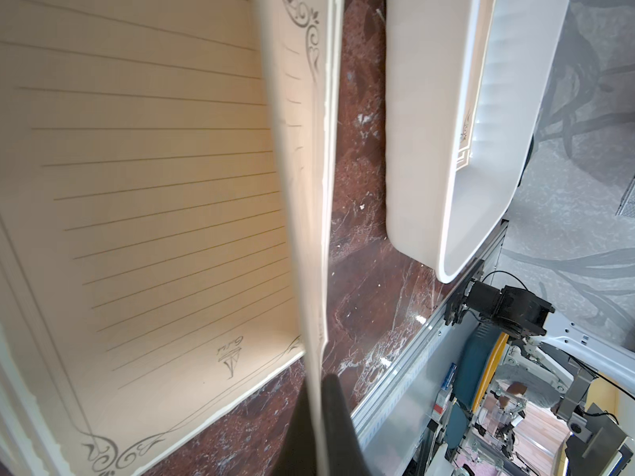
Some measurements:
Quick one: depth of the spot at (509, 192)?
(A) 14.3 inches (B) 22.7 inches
A
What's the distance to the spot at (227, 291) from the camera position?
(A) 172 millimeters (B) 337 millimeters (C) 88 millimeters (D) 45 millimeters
A
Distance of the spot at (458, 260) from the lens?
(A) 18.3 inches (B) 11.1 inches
B
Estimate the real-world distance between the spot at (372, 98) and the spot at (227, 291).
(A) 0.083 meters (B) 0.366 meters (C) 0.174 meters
C
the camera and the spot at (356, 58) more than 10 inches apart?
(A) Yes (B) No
B
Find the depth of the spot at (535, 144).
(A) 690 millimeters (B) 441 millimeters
A
